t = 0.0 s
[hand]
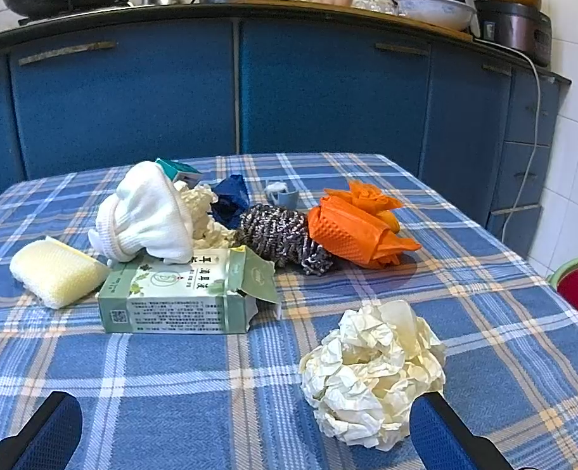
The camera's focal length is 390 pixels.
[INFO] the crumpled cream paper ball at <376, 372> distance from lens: 13.6 cm.
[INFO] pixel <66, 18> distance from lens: 46.8 cm.
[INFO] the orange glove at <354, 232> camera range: 23.4 cm.
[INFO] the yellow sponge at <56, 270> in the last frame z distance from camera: 23.0 cm.
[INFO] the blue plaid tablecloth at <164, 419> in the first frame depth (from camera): 15.8 cm.
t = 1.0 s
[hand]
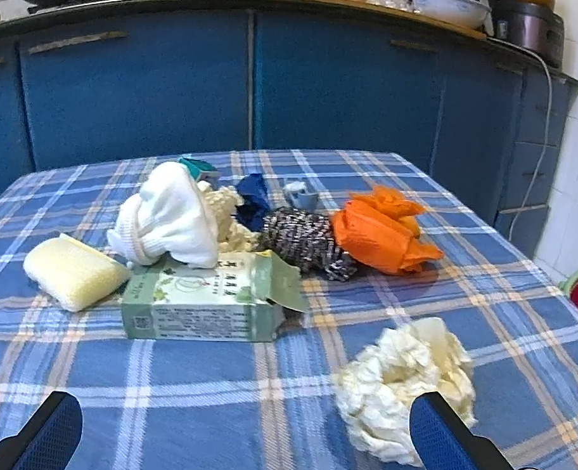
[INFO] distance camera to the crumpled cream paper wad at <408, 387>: 13.3 cm.
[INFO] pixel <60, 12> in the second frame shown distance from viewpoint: 44.6 cm.
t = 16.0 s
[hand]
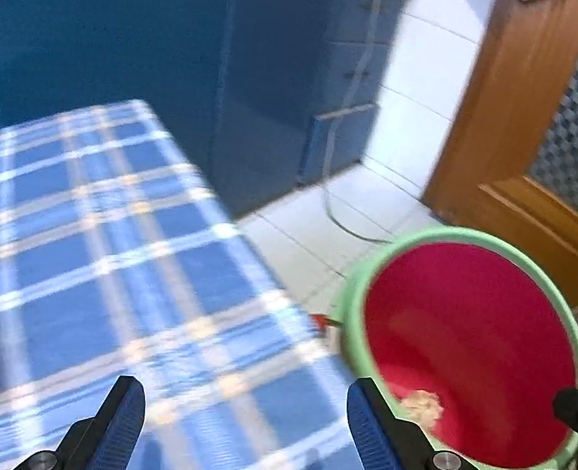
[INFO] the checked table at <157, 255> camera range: 24.3 cm.
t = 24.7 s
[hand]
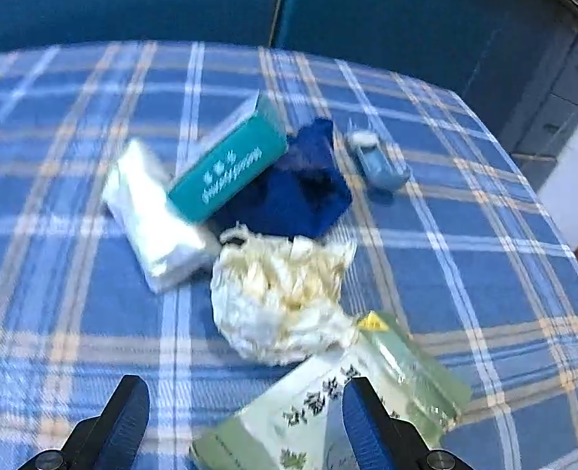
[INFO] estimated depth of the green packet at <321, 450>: 11.2 cm.
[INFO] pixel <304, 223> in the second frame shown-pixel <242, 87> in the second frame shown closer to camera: Pixel <304, 223> in the second frame shown.
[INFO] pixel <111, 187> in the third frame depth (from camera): 28.7 cm.
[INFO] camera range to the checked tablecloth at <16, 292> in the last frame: 14.7 cm.
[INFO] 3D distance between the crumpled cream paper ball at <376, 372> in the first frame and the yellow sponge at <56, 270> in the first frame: 21.4 cm.
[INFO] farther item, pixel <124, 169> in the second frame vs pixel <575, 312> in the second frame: Pixel <124, 169> in the second frame.
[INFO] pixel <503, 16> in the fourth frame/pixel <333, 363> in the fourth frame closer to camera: Pixel <333, 363> in the fourth frame.
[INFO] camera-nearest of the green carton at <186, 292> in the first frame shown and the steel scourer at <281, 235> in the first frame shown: The green carton.
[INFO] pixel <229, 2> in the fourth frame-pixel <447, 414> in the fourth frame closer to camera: Pixel <447, 414> in the fourth frame.
